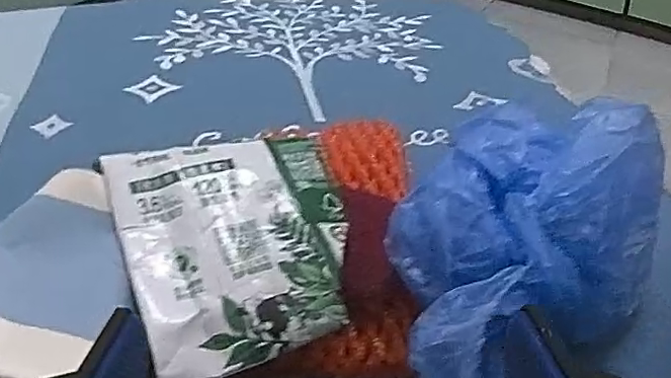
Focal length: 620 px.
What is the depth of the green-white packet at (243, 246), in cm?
17.8
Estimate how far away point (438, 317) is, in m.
0.144
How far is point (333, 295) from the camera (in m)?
0.164
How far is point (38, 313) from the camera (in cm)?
15.1
